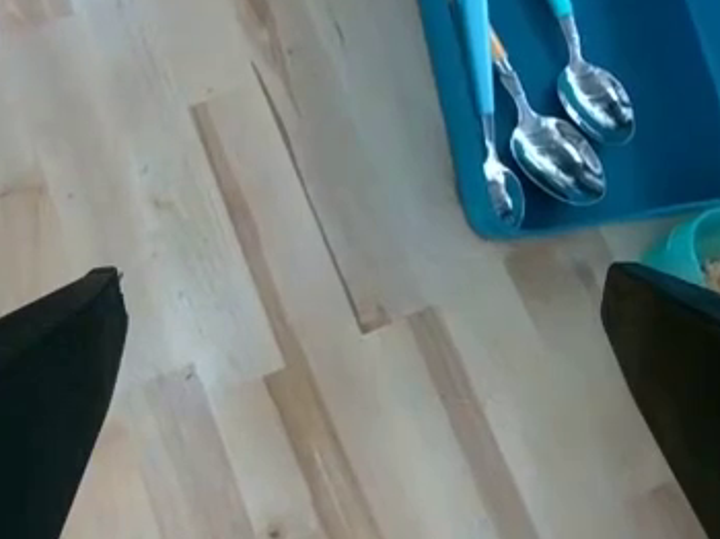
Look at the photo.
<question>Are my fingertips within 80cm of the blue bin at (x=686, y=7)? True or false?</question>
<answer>True</answer>
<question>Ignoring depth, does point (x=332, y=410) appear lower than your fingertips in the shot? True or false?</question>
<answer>True</answer>
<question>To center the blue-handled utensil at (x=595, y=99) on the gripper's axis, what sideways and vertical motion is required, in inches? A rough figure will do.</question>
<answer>right 6 / down 1</answer>
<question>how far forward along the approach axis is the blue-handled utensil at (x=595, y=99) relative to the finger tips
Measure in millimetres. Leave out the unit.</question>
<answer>272</answer>
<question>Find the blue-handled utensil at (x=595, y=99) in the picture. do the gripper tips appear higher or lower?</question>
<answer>Lower</answer>
